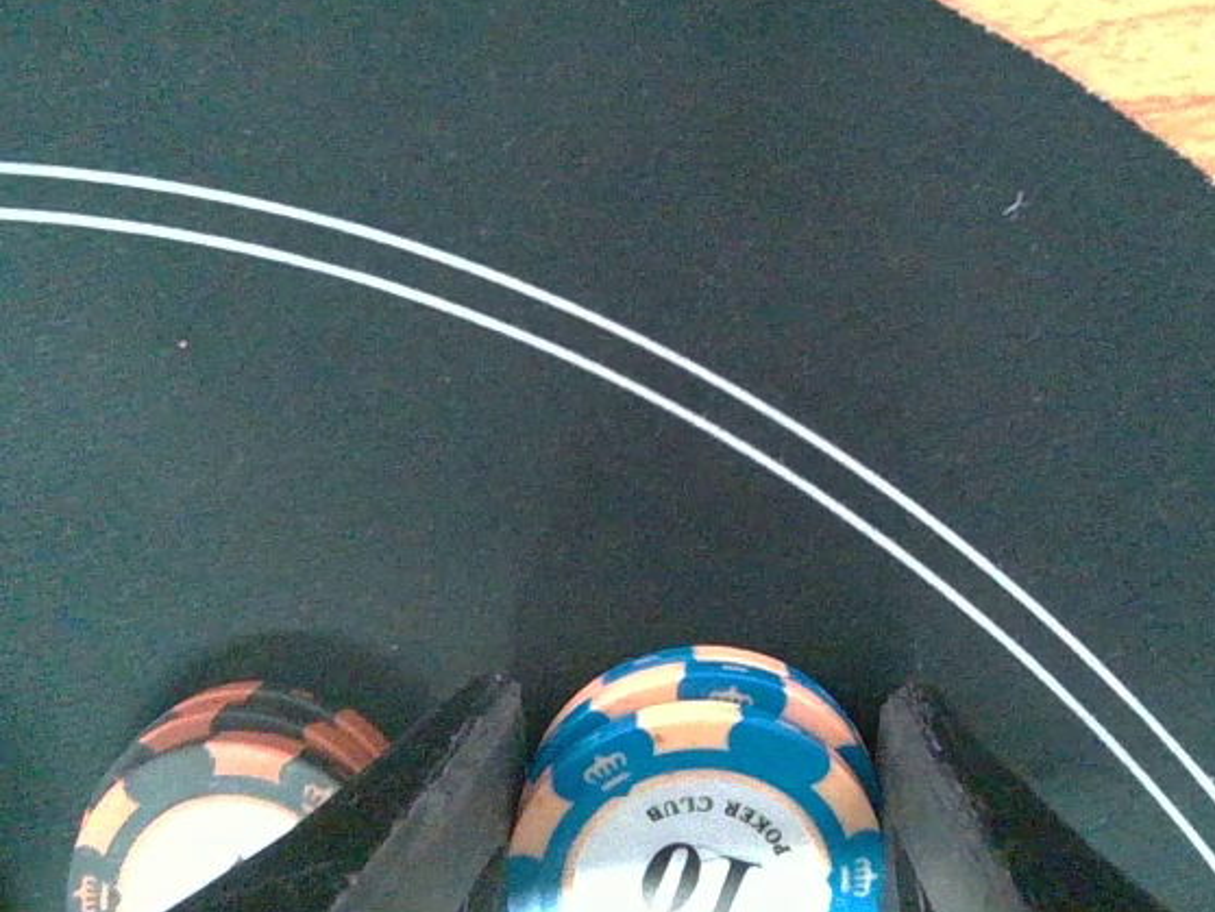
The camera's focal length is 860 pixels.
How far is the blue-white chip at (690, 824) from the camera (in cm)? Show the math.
True span ~ 3.7 cm
Opposite edges: (519, 824), (876, 824)
Span in the image = 876 - 519 = 357 px
Depth = focal length * true span / span in the image = 860 * 3.7 / 357 = 8.9 cm
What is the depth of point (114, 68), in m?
0.096
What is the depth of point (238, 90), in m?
0.095
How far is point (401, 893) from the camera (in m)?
0.061
